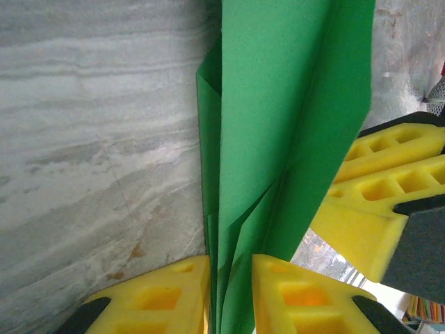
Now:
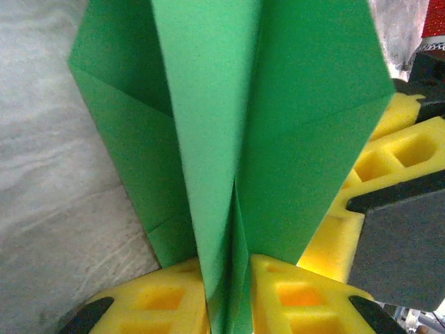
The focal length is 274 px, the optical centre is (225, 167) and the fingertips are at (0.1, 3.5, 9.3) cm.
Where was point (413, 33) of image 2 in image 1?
[433, 70]
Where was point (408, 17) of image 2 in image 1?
[430, 56]
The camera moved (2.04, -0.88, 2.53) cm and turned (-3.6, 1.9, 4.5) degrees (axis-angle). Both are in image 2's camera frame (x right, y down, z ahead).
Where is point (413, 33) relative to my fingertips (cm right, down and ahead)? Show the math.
Match in image 1: (433, 70)
Lens distortion: small
Without the rotation = (433, 70) rotated by (3.6, -1.9, -4.5) degrees = (415, 37)
Parallax in y = 37 - 33 = 4 px, too small to triangulate
Depth by eye: about 21.6 cm
Right of the camera: about 15.0 cm
Down from the camera: about -10.8 cm
Offset = (right, down, depth) - fingertips = (15.0, -10.8, 21.6) - (0.1, 3.5, 9.3) = (14.9, -14.3, 12.3) cm
Would the fingertips close on that exact spot? no
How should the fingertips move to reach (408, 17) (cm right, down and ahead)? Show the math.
Match in image 1: (430, 56)
Lens distortion: small
Without the rotation = (430, 56) rotated by (3.6, -1.9, -4.5) degrees = (412, 23)
Parallax in y = 23 - 17 = 6 px, too small to triangulate
Depth by eye: about 19.6 cm
Right of the camera: about 13.3 cm
Down from the camera: about -10.9 cm
Offset = (right, down, depth) - fingertips = (13.3, -10.9, 19.6) - (0.1, 3.5, 9.3) = (13.2, -14.4, 10.3) cm
Would the fingertips close on that exact spot? no
